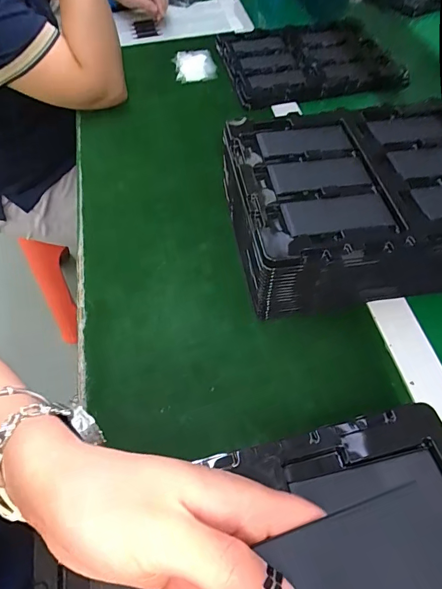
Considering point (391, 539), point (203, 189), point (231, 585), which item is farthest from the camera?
point (203, 189)

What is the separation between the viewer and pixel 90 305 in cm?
43.1

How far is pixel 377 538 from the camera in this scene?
0.798 feet

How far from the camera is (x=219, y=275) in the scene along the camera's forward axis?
17.53 inches

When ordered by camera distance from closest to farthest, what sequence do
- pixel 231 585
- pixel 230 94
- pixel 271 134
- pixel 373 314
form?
pixel 231 585, pixel 373 314, pixel 271 134, pixel 230 94

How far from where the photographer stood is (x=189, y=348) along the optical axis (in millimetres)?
398

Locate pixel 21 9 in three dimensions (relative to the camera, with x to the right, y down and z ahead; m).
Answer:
(-0.258, -0.368, 0.513)

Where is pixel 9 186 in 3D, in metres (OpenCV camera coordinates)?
(-0.405, -0.207, 0.760)

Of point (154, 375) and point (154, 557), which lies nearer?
point (154, 557)

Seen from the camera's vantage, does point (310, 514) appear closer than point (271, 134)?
Yes

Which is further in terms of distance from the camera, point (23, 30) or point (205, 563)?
point (23, 30)

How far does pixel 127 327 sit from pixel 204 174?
0.246 m

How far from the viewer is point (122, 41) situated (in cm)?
76.1

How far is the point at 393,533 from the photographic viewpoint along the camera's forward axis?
24.5 centimetres

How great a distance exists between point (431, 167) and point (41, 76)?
0.529 m

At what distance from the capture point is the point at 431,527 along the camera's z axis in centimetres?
24.7

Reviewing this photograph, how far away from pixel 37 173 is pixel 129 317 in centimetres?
47.4

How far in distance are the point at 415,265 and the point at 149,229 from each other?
0.991 ft

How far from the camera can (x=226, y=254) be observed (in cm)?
45.6

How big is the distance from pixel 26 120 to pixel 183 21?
14.86 inches

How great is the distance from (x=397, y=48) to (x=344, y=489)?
720 mm

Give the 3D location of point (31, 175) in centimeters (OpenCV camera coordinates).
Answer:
(-35.6, -22.3, 74.6)

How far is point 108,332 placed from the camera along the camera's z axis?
0.413 metres
